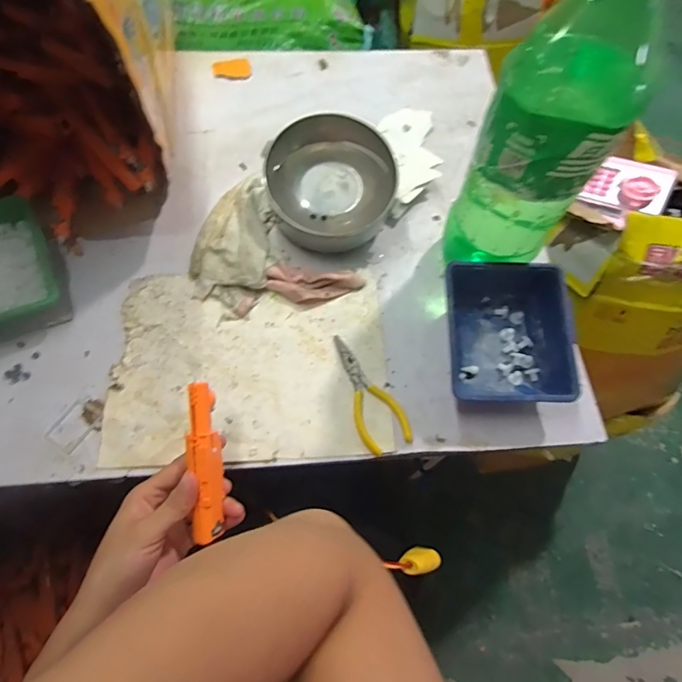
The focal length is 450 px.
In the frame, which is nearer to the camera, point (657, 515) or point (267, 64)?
point (267, 64)

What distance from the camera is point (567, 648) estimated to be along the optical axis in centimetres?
93.6

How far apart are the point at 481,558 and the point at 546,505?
0.658 ft

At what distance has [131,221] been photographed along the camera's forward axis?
51.8 centimetres

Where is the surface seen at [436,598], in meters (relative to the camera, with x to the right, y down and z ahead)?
(0.200, 0.542, 0.951)

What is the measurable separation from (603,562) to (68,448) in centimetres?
109.5

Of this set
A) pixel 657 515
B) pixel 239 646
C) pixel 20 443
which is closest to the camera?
pixel 239 646

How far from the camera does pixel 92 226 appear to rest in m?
0.514

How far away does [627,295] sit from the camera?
53.9 cm

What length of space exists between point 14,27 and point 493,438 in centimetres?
63.0

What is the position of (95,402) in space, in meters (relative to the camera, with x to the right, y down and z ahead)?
(-0.234, 0.059, 0.432)

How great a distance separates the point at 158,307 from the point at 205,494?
226mm

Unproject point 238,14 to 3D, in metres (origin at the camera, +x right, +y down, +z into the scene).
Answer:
(-0.158, -0.505, 0.699)

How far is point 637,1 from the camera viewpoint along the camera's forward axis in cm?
27.2

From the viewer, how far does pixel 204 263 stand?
19.47 inches

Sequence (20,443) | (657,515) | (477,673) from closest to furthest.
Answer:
(20,443)
(477,673)
(657,515)

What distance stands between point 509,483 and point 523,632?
299mm

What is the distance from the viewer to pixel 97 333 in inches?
18.34

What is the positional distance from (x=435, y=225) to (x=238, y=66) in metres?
0.375

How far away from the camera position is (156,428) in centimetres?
43.0

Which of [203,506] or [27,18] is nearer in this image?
[203,506]

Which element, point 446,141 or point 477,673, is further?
point 477,673

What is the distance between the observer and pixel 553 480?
1.066 m
